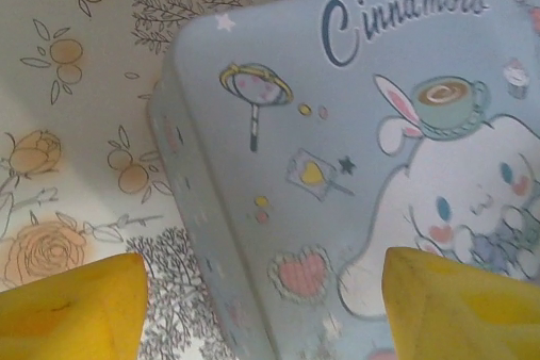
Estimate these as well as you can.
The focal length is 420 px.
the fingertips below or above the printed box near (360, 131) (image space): below
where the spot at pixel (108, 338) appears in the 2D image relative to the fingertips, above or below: below
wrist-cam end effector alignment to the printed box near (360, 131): 31 mm right / 11 mm up
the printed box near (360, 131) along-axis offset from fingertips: 48 mm
